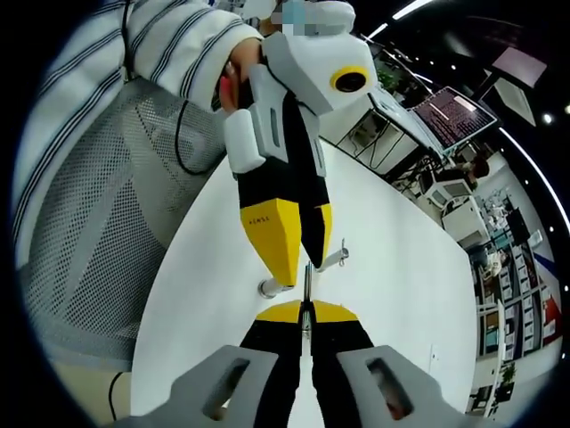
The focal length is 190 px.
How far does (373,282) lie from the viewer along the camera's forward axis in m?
0.31

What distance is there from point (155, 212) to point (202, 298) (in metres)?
0.13

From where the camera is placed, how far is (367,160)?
2.04 meters

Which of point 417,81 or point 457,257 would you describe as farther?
point 417,81

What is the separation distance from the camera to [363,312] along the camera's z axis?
0.879 feet

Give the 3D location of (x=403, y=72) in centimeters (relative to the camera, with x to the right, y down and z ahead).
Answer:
(286.3, -389.5, 328.7)

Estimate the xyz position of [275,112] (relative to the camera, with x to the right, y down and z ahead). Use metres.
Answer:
(-0.012, -0.062, 0.098)

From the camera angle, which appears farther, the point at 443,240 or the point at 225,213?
the point at 443,240

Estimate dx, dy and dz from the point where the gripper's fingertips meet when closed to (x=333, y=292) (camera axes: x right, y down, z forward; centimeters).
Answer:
(5.1, 4.9, 13.7)

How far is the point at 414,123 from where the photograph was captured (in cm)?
48.6

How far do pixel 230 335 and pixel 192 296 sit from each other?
0.06 metres

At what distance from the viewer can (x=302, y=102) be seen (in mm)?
126

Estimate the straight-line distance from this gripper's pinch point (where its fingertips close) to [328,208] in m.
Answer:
0.07

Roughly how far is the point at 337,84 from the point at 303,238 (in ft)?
0.36

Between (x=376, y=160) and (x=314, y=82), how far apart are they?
7.087ft

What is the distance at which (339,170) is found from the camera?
0.42 meters

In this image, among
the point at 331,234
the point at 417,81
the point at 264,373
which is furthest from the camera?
the point at 417,81

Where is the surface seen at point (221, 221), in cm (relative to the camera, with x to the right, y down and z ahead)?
(-10.1, 0.4, 24.0)

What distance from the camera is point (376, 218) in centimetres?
40.2

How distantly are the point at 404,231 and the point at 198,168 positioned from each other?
1.594ft

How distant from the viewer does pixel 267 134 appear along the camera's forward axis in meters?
0.09

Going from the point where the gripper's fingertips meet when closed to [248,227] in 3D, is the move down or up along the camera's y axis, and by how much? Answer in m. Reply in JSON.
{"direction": "up", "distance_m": 0.057}

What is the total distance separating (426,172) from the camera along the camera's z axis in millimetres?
1747

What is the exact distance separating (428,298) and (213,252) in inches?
19.55

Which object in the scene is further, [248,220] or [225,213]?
[225,213]

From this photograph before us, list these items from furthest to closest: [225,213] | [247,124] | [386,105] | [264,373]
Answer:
[386,105] > [225,213] > [247,124] > [264,373]

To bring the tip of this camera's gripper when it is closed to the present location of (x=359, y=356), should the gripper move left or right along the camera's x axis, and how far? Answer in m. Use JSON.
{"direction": "right", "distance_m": 0.018}
